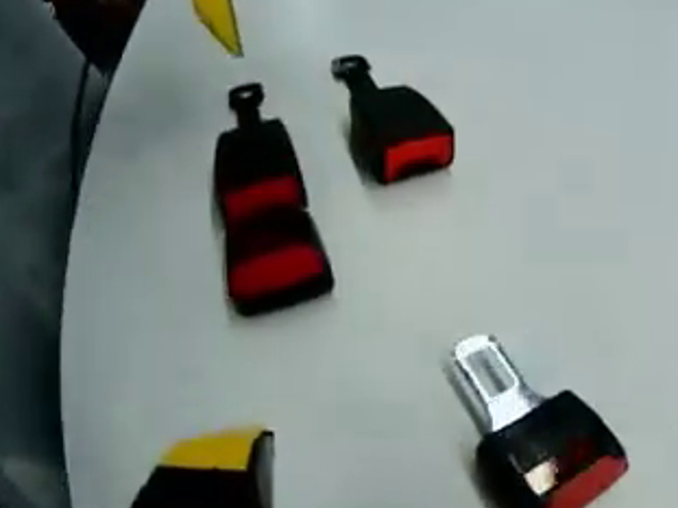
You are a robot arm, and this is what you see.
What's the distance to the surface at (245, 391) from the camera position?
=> 209 millimeters
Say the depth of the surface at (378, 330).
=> 223 millimeters
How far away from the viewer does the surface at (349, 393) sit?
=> 205 millimeters
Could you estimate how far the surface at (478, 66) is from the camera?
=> 366 millimeters
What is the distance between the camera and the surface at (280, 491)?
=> 180 millimeters
